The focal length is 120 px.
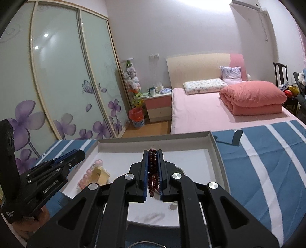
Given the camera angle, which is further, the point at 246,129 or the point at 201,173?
the point at 246,129

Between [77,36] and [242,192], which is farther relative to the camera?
[77,36]

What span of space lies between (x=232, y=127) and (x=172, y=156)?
755 millimetres

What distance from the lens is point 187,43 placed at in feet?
5.34

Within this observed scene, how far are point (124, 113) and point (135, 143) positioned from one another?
1890 mm

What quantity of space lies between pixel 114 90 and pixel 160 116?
0.90 metres

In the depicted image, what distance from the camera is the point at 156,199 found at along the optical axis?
173 mm

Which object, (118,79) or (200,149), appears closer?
(200,149)

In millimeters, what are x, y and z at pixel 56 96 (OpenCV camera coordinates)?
(-917, -260, 817)

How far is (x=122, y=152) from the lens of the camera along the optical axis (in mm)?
316

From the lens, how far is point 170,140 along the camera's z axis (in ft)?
0.94

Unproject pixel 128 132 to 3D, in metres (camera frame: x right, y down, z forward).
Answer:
(-0.413, 0.144, 1.983)

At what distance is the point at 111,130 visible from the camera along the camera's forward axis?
5.447ft

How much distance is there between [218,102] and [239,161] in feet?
3.94

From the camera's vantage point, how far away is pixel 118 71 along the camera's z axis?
6.585ft

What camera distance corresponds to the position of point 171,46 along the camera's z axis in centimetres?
171.6

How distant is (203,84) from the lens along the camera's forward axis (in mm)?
1581
